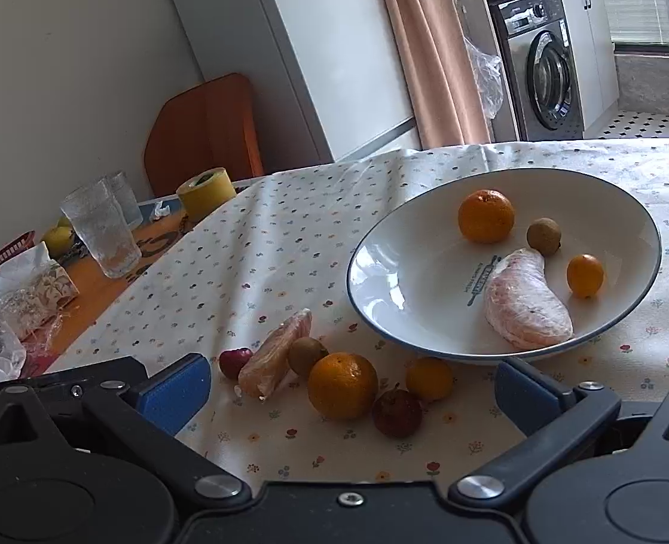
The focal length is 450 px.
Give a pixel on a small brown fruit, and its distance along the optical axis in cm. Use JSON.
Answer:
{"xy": [544, 234], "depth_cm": 27.6}

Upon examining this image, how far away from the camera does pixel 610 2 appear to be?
1.886 meters

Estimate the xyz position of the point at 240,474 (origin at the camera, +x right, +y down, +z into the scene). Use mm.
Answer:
(-53, 113, 227)

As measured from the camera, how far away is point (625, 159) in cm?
36.1

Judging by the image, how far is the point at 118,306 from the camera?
0.445m

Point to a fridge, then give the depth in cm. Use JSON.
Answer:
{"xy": [290, 12], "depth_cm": 90.6}

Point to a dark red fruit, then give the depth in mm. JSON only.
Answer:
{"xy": [397, 413], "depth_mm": 214}

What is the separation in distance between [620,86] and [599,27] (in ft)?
1.370

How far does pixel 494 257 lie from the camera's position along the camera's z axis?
12.02 inches

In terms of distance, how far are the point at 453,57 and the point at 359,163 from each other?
31.94 inches

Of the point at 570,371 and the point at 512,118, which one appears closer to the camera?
the point at 570,371

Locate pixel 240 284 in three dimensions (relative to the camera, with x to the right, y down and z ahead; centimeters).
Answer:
(-8.3, 1.1, 38.8)

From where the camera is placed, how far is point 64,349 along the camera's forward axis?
16.56 inches

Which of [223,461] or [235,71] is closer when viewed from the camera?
[223,461]

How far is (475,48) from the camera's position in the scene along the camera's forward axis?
4.220 feet

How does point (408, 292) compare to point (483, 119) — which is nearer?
point (408, 292)

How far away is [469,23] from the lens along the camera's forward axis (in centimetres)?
135.6

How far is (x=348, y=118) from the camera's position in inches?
42.58

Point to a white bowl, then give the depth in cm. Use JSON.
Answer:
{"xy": [379, 287], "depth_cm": 29.2}

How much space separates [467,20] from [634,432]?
1626 millimetres

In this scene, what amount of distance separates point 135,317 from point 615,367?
1.363 feet
